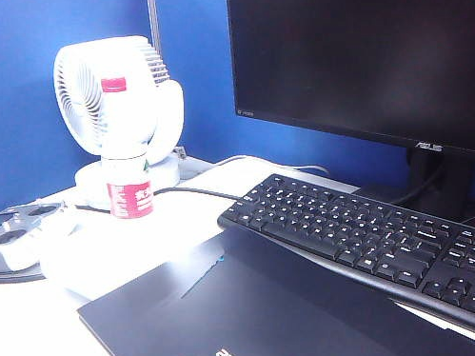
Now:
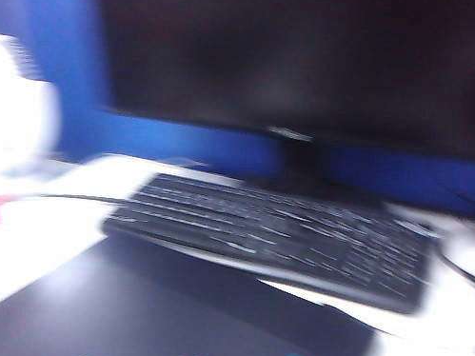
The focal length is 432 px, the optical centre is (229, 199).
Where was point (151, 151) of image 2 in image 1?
[268, 152]
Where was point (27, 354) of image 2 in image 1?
[153, 331]
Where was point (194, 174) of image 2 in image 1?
[312, 178]
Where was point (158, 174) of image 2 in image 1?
[273, 175]
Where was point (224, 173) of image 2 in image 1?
[344, 180]
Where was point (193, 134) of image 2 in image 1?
[312, 137]
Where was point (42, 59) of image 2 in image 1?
[175, 60]
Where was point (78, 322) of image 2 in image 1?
[198, 308]
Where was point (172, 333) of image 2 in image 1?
[286, 333]
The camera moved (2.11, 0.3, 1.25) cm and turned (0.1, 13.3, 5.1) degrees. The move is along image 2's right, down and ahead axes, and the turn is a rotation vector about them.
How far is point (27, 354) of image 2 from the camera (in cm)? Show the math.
In image 1: (153, 331)
Lens distortion: small
With the camera's turn undone = (153, 331) rotated by (-0.1, -13.3, -5.1) degrees = (57, 352)
Parallax in x = 57 − 27 = 30 px
Pixels from centre = 57 − 229 = -172 px
Depth = (focal length × move right − pixels from centre × move ahead) / parallax = (432 × 2.11 − (-172) × 1.25) / 30 = (911.52 − (-215)) / 30 = 1126.52 / 30 = 37.6 cm
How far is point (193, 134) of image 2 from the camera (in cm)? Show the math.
In image 1: (312, 137)
Lens distortion: small
With the camera's turn undone = (312, 137) rotated by (-0.1, -13.3, -5.1) degrees = (205, 136)
Parallax in x = 205 − 193 = 12 px
Pixels from centre = 205 − 229 = -24 px
Depth = (focal length × move right − pixels from centre × move ahead) / parallax = (432 × 2.11 − (-24) × 1.25) / 12 = (911.52 − (-30)) / 12 = 941.52 / 12 = 78.5 cm
